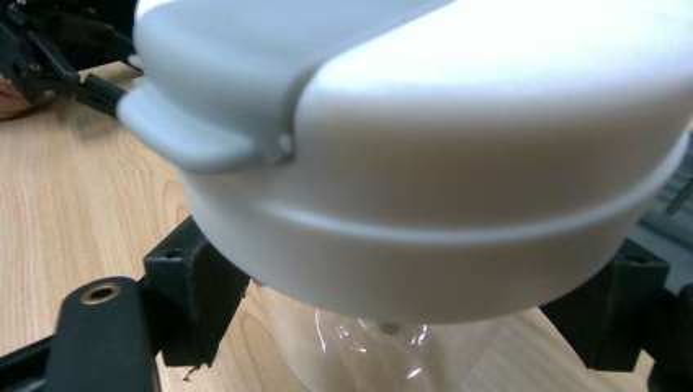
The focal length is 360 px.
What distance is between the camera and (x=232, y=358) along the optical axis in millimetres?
146

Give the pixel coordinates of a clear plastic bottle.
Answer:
(368, 343)

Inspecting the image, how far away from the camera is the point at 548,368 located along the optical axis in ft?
0.452

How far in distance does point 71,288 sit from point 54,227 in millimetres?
54

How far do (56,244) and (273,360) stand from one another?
0.493ft

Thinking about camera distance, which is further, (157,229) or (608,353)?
(157,229)

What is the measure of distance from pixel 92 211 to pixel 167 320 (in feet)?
0.619

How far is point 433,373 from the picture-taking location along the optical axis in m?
0.119

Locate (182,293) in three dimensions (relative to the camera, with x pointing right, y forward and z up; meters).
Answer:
(-0.032, 0.069, -0.019)

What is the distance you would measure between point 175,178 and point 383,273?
0.727ft

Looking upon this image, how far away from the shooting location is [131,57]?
348mm

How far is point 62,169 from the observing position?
0.816ft

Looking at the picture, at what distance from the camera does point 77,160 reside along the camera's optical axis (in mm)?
256

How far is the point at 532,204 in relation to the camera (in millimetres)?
44

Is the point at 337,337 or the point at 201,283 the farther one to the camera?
the point at 337,337

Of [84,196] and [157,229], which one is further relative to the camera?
[84,196]

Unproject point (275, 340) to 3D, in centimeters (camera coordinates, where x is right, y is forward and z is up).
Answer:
(-2.9, 14.6, -6.0)

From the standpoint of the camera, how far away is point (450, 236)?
0.046m
